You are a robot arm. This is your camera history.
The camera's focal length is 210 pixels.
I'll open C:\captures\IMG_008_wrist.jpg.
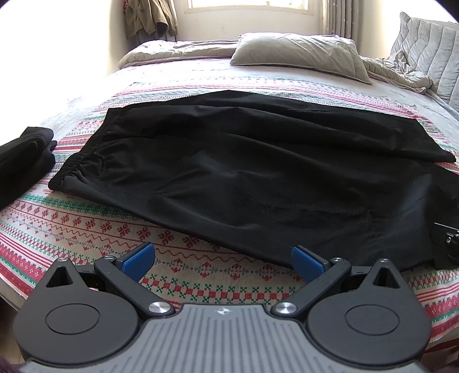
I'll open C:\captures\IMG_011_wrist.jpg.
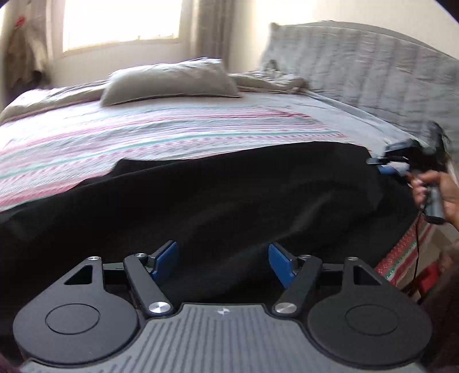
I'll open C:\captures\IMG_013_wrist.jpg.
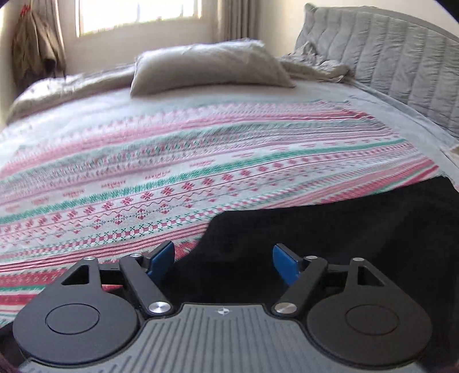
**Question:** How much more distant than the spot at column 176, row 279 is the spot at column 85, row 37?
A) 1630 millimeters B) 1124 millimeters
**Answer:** B)

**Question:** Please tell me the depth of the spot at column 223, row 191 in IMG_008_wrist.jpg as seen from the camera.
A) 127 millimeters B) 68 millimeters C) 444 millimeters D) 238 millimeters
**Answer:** D)

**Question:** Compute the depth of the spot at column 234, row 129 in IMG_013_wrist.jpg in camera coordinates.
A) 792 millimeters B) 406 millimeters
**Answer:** B)

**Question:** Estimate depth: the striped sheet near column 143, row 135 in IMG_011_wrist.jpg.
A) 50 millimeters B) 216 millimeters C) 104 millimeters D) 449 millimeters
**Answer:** D)

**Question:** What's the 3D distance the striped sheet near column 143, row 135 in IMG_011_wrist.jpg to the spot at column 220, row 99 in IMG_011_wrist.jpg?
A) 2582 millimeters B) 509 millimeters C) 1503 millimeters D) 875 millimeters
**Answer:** B)

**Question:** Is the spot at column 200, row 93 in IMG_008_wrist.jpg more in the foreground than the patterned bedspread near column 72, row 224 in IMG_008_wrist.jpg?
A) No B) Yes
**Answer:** A)

